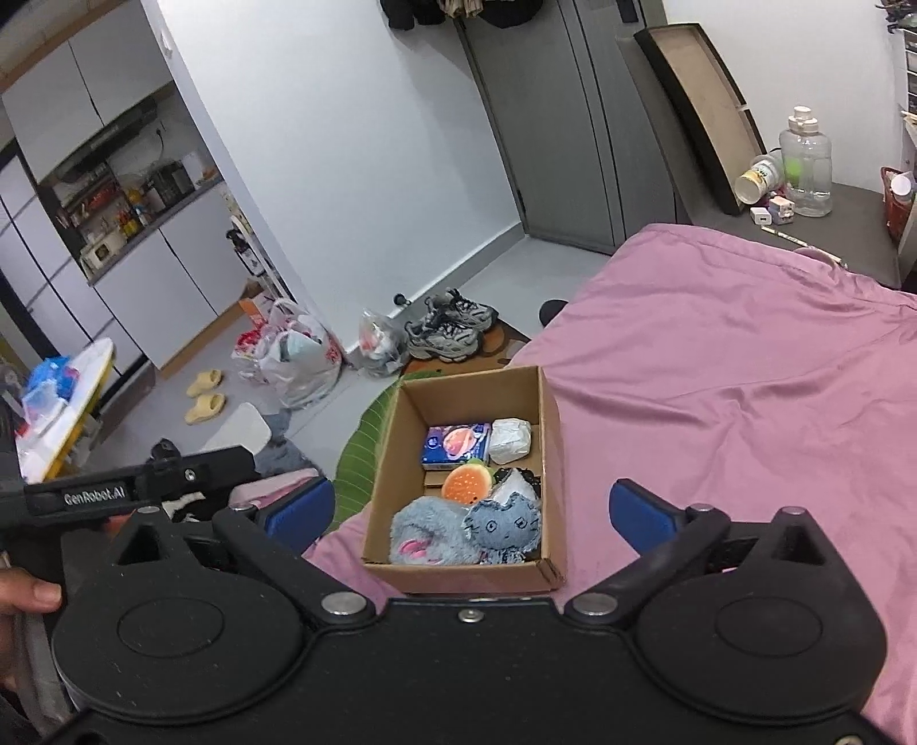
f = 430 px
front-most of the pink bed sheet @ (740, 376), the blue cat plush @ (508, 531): blue cat plush
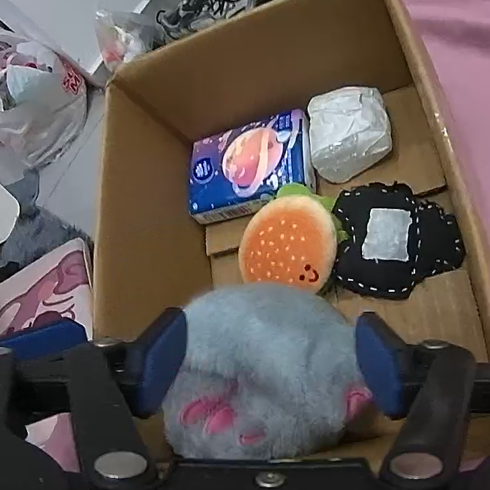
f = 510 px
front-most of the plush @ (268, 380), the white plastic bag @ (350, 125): plush
